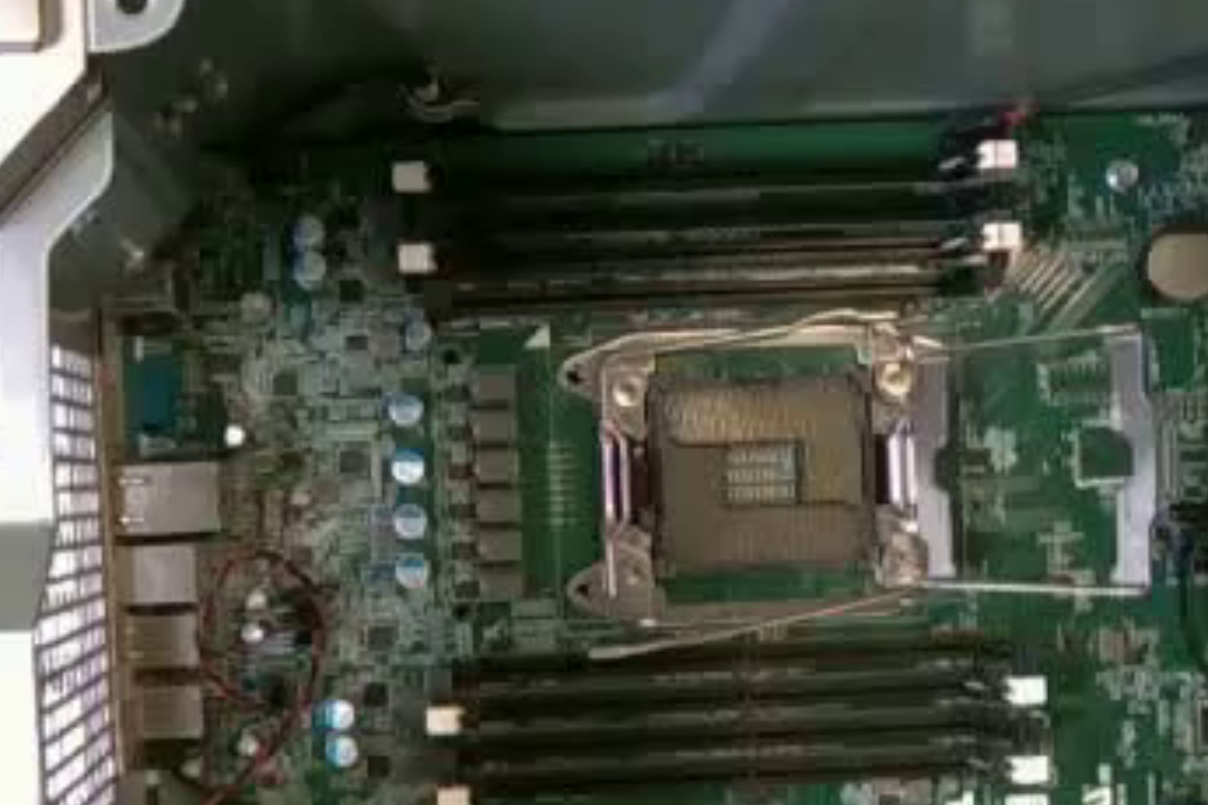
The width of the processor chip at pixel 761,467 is 5.6cm.
